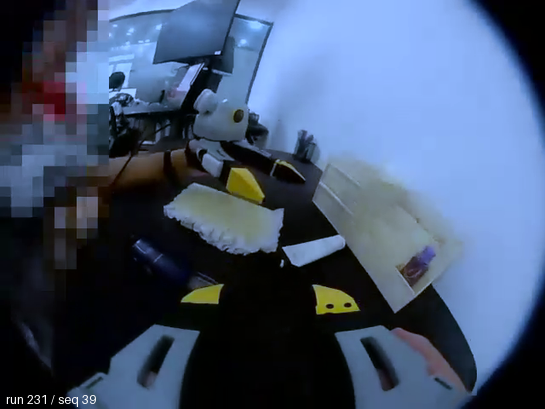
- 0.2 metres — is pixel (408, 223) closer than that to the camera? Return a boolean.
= False
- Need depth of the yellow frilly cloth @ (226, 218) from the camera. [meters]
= 0.287
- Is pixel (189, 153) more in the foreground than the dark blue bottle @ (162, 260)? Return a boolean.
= False
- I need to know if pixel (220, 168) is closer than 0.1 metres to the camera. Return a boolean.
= False
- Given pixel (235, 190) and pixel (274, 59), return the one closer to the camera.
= pixel (235, 190)
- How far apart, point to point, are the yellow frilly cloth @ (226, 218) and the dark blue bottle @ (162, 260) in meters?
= 0.131
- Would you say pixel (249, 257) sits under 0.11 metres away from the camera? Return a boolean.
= False
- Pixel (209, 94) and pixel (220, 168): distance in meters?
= 0.121
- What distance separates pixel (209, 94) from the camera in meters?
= 0.218
